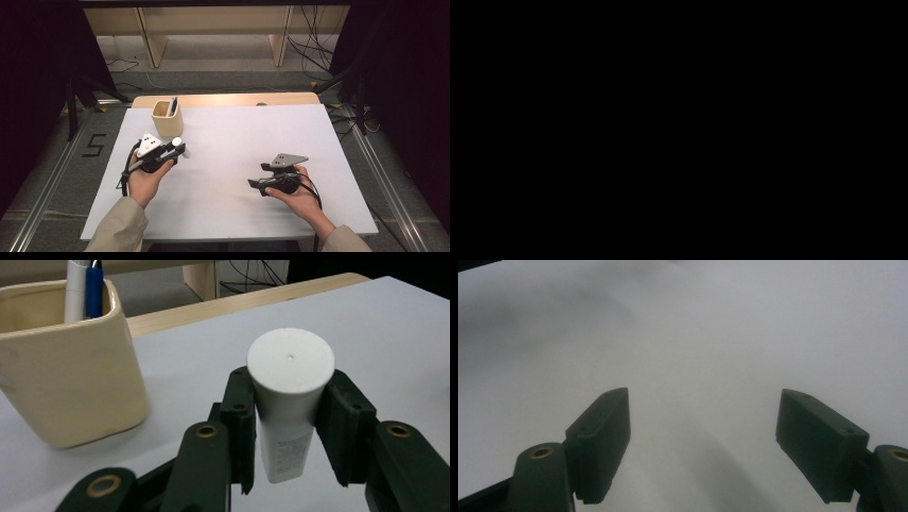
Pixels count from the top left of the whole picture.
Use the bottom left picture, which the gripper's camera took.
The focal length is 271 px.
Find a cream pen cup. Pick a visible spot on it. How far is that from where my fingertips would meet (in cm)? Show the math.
Where the fingertips would meet: pixel (286, 387), depth ≈ 11.4 cm
Cream pen cup: pixel (68, 374), depth ≈ 17.8 cm
Ahead = object depth − fingertip depth = 17.8 − 11.4 = 6.4 cm
Right of the fingertips ≈ -14.0 cm
Down from the fingertips ≈ -0.4 cm
Distance = √(ahead² + right² + down²) = √(6.4² + (-14.0)² + (-0.4)²) = 15.4 cm
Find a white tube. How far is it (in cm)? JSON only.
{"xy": [288, 394], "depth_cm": 8.2}
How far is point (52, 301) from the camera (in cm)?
21.6
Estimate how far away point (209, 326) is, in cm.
39.0
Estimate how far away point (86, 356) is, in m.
0.18
